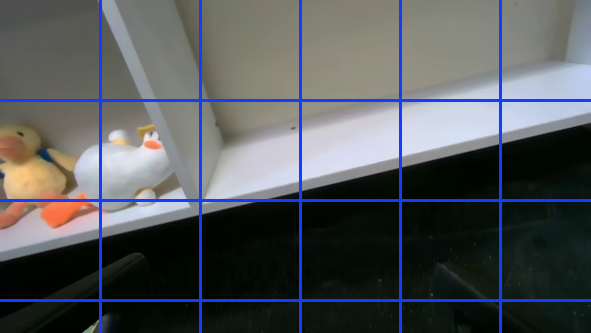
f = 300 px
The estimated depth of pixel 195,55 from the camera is 0.425 m.
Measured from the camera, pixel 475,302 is 0.077 m away.
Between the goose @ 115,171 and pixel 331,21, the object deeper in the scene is pixel 331,21.
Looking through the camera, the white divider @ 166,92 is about 0.294 m away.
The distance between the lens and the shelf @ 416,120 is 0.383 m.
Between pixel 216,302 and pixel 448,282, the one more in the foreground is pixel 448,282.
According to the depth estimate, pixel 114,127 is 0.439 m from the camera.
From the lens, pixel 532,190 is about 0.357 m away.
